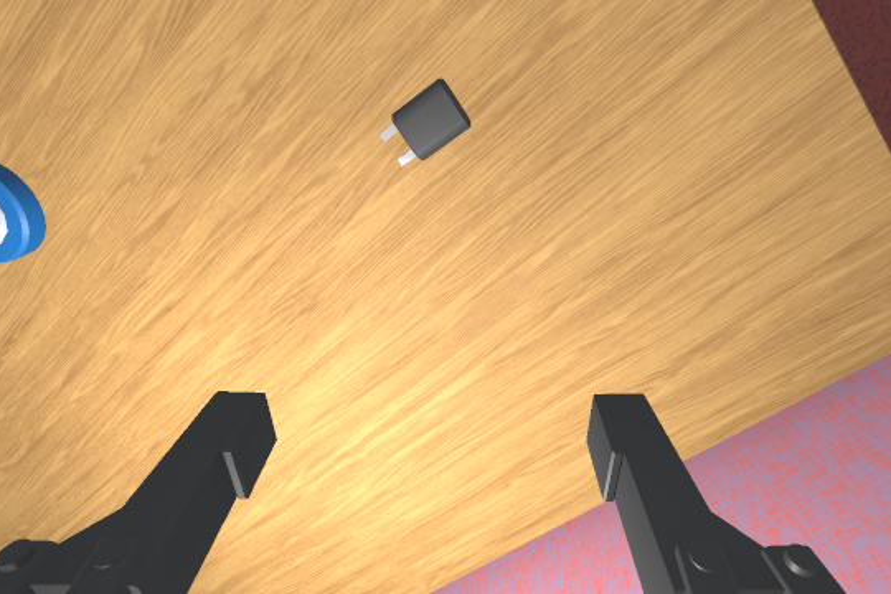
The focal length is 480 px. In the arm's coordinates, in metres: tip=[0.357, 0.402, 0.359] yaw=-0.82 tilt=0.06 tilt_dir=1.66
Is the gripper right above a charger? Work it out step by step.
Charger: at (428, 121)
Spot straight below the gripper: (476, 168)
Gap right in the image ≈ -0.034 m
Gap up in the image ≈ 0.038 m
Image right, in the arm's axes = (cos(yaw), sin(yaw)) = (cos(-0.82), sin(-0.82)) = (0.682, -0.731)
Image up, in the arm's axes = (-sin(yaw), cos(yaw)) = (0.731, 0.682)
Move = gap right · image right + gap up · image up = -0.034 · (0.682, -0.731) + 0.038 · (0.731, 0.682) = (0.005, 0.051) m
Target = tip + move = (0.357, 0.402) + (0.005, 0.051) = (0.362, 0.453) m
Distance to move = √(0.005² + 0.051²) = 0.051 m
Lined up (within 0.02 m)? 0.051 ≥ 0.02, so no
